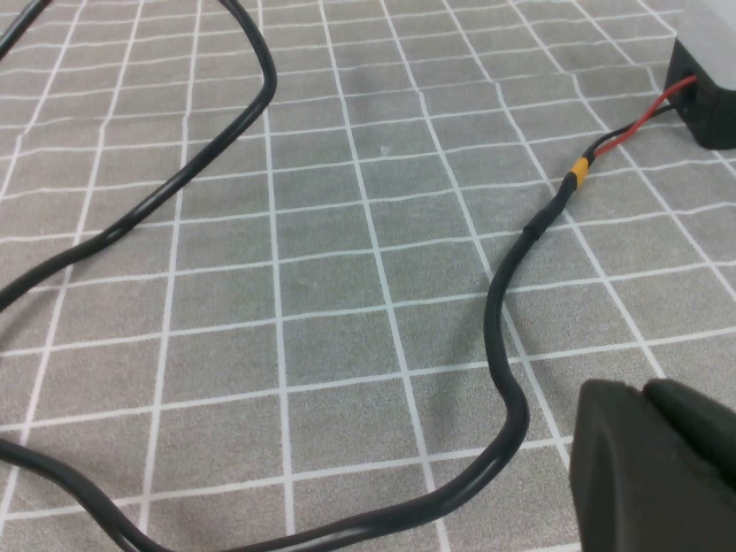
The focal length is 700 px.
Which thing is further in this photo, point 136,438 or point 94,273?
point 94,273

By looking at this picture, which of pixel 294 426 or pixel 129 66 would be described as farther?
pixel 129 66

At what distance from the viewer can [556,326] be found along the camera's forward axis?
0.287 m

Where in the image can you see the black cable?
[497,335]

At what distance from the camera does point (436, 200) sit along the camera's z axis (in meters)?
0.355

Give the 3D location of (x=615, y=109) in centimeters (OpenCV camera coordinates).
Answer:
(14.0, -9.9, 40.2)

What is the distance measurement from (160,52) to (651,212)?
1.184 ft

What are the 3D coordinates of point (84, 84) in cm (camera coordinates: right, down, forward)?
(-19.6, -13.6, 48.4)

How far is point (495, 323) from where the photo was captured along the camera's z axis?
0.921ft

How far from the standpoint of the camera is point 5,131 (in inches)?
17.61

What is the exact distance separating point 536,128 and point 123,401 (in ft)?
0.855

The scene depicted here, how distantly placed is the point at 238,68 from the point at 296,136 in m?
0.104

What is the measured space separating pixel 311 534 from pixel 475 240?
0.530 feet

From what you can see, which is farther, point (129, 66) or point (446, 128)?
point (129, 66)

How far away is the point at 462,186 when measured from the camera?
36.2 centimetres

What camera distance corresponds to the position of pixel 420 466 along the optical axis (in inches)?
9.71

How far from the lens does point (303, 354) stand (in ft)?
0.950

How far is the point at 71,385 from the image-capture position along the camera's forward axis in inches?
11.47
